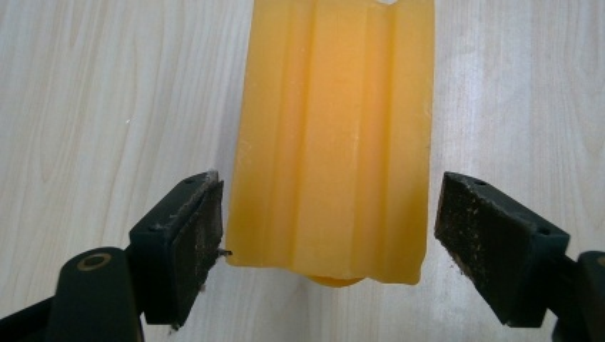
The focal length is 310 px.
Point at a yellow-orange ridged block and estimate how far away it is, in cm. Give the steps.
Location: (330, 191)
Edge pixels: (238, 137), (428, 145)
Size in pixels = sqrt((428 - 238)^2 + (145 - 137)^2) = 190 px
Physical size: about 6.9 cm
Depth = focal length * physical size / size in pixels = 310 * 6.9 / 190 = 11.3 cm
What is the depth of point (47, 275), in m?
0.204
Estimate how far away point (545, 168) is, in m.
0.186
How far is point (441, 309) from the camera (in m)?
0.180
